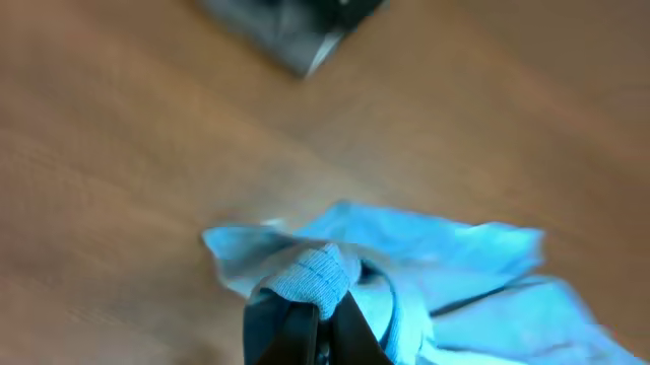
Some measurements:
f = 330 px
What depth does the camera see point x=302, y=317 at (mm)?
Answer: 71mm.
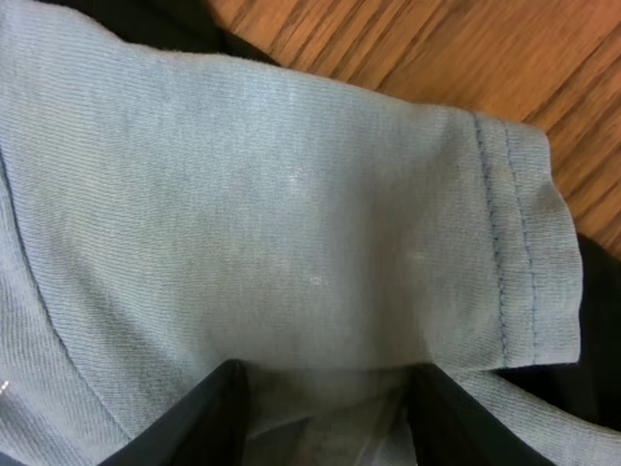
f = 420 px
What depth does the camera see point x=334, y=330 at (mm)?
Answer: 94mm.
